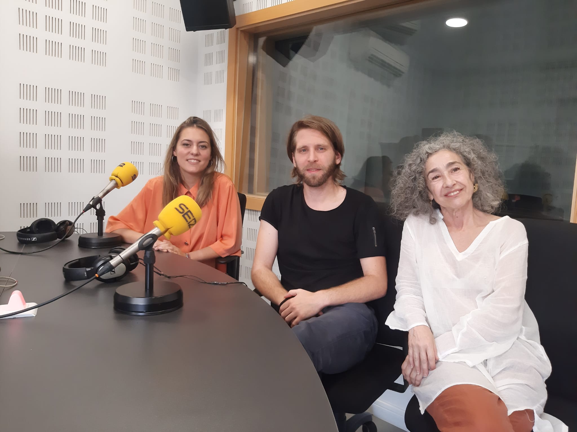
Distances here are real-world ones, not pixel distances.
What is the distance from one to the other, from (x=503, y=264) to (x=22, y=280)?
1537 millimetres

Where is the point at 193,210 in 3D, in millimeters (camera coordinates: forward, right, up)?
(1033, -240, 15)

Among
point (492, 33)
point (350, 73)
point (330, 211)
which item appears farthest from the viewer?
point (350, 73)

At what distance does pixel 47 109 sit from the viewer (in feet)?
9.18

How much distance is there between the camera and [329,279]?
1824 mm

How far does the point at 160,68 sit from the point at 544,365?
10.6 feet

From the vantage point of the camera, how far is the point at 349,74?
9.64 ft

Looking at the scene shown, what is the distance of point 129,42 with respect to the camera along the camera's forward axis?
3.14 m

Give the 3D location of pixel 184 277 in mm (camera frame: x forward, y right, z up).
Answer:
(1305, -331, -195)

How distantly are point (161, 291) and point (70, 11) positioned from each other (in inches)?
106

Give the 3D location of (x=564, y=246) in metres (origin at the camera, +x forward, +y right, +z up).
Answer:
(1.43, 0.97, -0.11)

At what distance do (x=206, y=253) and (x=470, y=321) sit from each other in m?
1.26

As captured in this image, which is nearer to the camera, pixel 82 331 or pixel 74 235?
pixel 82 331

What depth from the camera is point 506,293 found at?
54.0 inches

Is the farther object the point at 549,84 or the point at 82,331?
the point at 549,84

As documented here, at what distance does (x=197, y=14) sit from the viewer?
314 centimetres

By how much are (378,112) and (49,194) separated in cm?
234

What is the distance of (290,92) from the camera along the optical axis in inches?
129

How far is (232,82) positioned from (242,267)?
154 cm

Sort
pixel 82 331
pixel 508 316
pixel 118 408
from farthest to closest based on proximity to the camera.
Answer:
1. pixel 508 316
2. pixel 82 331
3. pixel 118 408

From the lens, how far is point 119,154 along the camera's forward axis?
317cm

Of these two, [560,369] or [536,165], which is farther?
[536,165]

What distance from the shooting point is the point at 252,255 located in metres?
3.40
